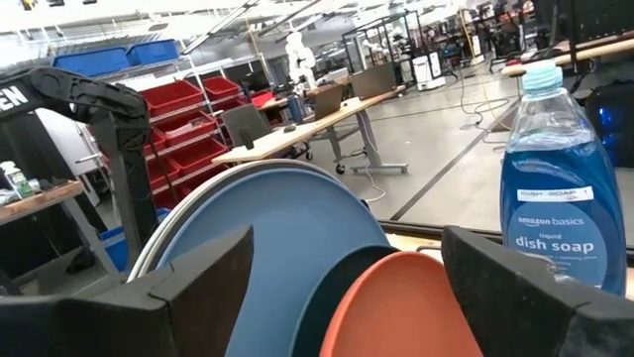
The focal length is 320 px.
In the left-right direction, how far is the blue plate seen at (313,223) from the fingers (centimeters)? left: 1.6 centimeters
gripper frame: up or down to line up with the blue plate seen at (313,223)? down
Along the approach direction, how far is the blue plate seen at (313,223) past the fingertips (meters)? approximately 0.196 meters
